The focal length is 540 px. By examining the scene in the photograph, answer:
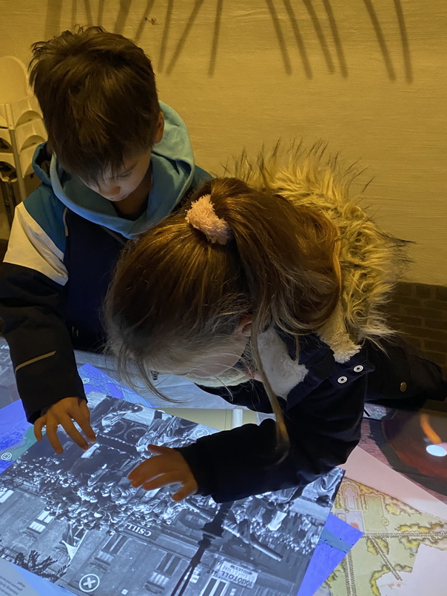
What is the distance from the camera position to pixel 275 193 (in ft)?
2.05

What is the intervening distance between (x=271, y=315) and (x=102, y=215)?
0.41 m

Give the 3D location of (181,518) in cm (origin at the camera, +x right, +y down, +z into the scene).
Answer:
(-6, 30, 73)

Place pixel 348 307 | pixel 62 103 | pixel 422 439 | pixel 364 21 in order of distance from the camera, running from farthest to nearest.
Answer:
pixel 364 21 → pixel 422 439 → pixel 62 103 → pixel 348 307

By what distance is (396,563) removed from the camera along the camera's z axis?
26.3 inches

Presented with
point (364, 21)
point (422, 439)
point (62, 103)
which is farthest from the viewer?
point (364, 21)

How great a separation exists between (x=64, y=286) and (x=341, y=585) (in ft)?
2.11

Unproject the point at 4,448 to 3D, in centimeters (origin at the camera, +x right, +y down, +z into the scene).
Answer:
(-36, 25, 85)

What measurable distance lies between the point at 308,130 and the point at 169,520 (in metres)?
1.45

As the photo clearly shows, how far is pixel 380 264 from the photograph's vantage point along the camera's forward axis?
0.61m

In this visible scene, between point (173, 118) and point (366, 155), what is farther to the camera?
point (366, 155)

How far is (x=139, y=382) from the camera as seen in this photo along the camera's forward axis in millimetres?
874

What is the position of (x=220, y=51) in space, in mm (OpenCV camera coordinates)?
(-12, -800, 1771)

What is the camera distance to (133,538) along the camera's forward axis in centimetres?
70

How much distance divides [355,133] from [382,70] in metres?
0.20

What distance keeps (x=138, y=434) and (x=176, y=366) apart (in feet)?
1.06

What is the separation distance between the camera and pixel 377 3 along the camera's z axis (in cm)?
161

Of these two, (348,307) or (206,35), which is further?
(206,35)

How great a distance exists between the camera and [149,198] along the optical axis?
2.84 ft

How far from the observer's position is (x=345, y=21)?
1.65 meters

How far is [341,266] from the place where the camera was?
0.59 metres

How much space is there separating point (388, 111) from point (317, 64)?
272mm

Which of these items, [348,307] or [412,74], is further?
[412,74]
